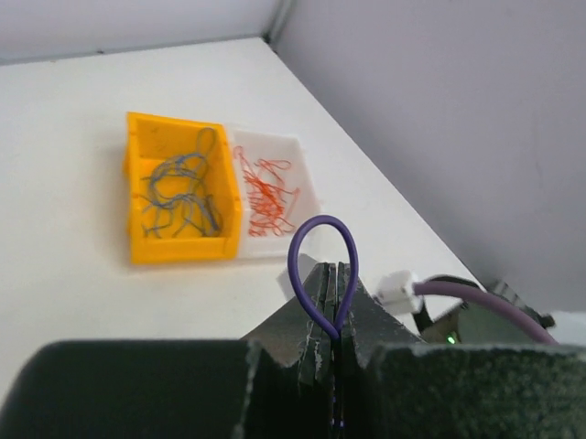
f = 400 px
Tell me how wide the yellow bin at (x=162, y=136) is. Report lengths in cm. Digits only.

11.8

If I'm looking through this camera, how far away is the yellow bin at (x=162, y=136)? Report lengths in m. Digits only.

0.511

